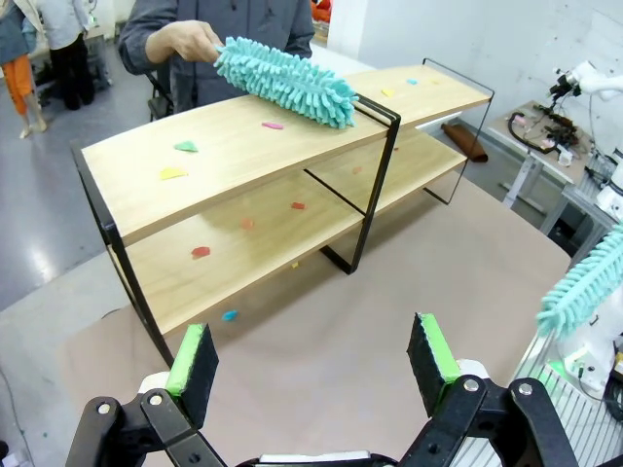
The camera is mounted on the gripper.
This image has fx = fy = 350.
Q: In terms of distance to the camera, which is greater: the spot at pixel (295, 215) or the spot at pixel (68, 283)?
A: The spot at pixel (68, 283).
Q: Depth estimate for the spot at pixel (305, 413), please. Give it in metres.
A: 0.523 m.
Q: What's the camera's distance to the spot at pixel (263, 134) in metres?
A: 0.442 m.
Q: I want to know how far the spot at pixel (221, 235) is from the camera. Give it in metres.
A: 0.553 m.
